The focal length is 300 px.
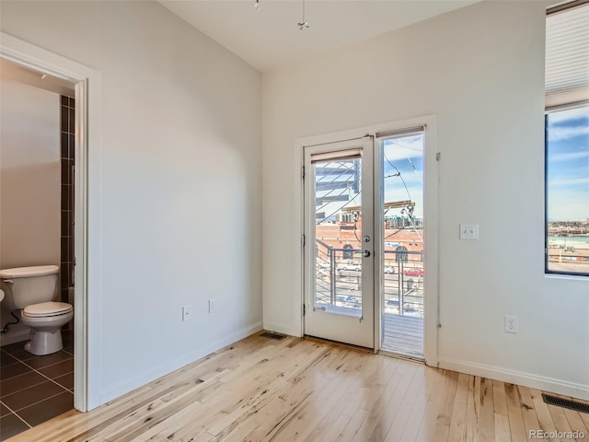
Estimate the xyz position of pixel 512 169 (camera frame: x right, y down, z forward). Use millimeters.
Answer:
(1670, -392, 2297)

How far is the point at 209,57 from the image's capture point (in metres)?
2.90

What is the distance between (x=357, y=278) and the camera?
2975 millimetres

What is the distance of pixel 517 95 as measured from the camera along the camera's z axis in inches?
89.4

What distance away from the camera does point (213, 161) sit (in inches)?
116

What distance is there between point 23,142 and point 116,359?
109 inches

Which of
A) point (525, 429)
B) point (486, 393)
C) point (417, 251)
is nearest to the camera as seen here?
point (525, 429)

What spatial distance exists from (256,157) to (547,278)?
288 cm

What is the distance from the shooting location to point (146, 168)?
2.36 metres

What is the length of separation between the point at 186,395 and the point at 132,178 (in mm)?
1643

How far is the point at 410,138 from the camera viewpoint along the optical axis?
2777 mm

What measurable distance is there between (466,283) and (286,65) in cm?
286

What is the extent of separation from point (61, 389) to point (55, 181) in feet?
7.92

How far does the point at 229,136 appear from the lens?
10.3 ft

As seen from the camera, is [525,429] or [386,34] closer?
[525,429]

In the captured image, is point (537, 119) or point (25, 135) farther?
point (25, 135)

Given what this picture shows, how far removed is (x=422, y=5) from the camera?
2438mm

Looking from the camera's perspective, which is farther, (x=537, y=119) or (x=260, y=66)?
(x=260, y=66)

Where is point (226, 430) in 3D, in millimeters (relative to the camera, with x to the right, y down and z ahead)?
(-405, 1252, 1790)

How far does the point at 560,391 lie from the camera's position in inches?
84.0

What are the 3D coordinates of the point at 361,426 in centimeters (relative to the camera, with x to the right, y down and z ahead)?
(40, 125, 181)

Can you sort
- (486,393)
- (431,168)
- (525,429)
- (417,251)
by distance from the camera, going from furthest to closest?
(417,251) > (431,168) > (486,393) > (525,429)

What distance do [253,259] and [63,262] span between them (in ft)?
7.60
